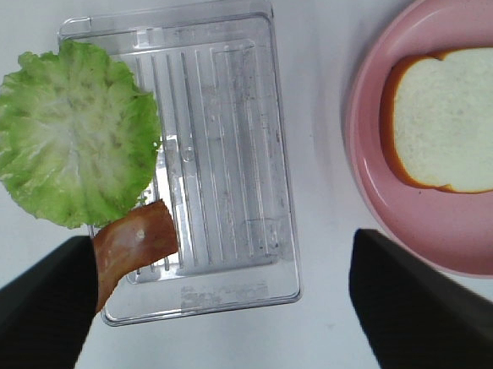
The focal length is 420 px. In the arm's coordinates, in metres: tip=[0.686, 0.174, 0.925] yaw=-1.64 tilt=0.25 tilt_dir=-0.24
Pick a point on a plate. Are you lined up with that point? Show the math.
Plate: at (445, 227)
Where the gripper would land: (205, 162)
Error right in the picture ≈ 0.183 m
Error up in the picture ≈ -0.045 m
Picture right, in the arm's axes = (cos(yaw), sin(yaw)) = (cos(-1.64), sin(-1.64)) = (-0.069, -0.998)
Picture up, in the arm's axes = (-sin(yaw), cos(yaw)) = (0.998, -0.069)
Move = error right * picture right + error up * picture up = 0.183 * (-0.069, -0.998) + (-0.045) * (0.998, -0.069) = (-0.058, -0.180) m
Target = tip + move = (0.686, 0.174) + (-0.058, -0.180) = (0.628, -0.006) m
Distance to move = sqrt((-0.058)^2 + (-0.180)^2) = 0.189 m
Lined up (within 0.02 m)? 0.189 >= 0.02, so no
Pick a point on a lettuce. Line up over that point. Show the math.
Lettuce: at (71, 138)
Where the gripper would land: (205, 162)
Error right in the picture ≈ -0.083 m
Error up in the picture ≈ 0.022 m
Picture right, in the arm's axes = (cos(yaw), sin(yaw)) = (cos(-1.64), sin(-1.64)) = (-0.069, -0.998)
Picture up, in the arm's axes = (-sin(yaw), cos(yaw)) = (0.998, -0.069)
Move = error right * picture right + error up * picture up = -0.083 * (-0.069, -0.998) + 0.022 * (0.998, -0.069) = (0.028, 0.081) m
Target = tip + move = (0.686, 0.174) + (0.028, 0.081) = (0.714, 0.255) m
Distance to move = sqrt(0.028^2 + 0.081^2) = 0.086 m
Lined up before the move (within 0.02 m)? 0.086 >= 0.02, so no
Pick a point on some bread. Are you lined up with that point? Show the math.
Bread: at (435, 124)
Where the gripper would land: (205, 162)
Error right in the picture ≈ 0.158 m
Error up in the picture ≈ 0.033 m
Picture right, in the arm's axes = (cos(yaw), sin(yaw)) = (cos(-1.64), sin(-1.64)) = (-0.069, -0.998)
Picture up, in the arm's axes = (-sin(yaw), cos(yaw)) = (0.998, -0.069)
Move = error right * picture right + error up * picture up = 0.158 * (-0.069, -0.998) + 0.033 * (0.998, -0.069) = (0.022, -0.160) m
Target = tip + move = (0.686, 0.174) + (0.022, -0.160) = (0.708, 0.014) m
Distance to move = sqrt(0.022^2 + (-0.160)^2) = 0.162 m
Lined up (within 0.02 m)? 0.162 >= 0.02, so no
